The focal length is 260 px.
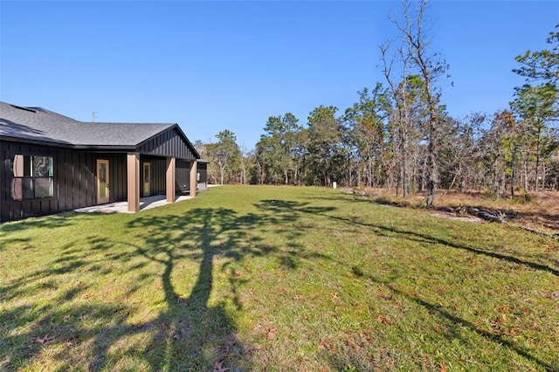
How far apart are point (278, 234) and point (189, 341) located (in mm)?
3893

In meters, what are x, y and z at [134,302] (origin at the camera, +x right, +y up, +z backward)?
(-1.59, -1.28, -2.81)

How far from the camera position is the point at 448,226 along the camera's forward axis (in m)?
6.88

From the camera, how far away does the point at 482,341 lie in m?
2.22

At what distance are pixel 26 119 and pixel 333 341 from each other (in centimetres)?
1204

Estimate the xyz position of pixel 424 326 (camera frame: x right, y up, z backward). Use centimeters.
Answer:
(138, -133, -244)

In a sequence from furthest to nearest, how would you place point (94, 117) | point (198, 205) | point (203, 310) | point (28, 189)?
point (94, 117), point (198, 205), point (28, 189), point (203, 310)

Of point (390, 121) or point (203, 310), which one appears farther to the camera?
point (390, 121)

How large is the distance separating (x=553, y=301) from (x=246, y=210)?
26.4 ft

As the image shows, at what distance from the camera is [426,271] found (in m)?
3.79

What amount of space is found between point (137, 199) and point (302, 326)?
8.30 metres

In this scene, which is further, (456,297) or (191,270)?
(191,270)

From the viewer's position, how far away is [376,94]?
28484 millimetres

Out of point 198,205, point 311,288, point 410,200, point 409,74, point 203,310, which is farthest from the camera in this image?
point 409,74

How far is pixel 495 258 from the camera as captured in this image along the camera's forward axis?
14.2 feet

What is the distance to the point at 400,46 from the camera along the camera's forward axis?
13930 mm

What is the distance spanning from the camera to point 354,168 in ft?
106

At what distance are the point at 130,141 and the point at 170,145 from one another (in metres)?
2.64

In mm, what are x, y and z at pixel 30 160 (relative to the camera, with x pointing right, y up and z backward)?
(-7200, 744, -7398)

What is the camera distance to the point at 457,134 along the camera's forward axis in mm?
15734

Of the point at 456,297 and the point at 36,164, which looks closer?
the point at 456,297

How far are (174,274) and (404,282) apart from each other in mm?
3151

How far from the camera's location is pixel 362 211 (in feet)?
31.6
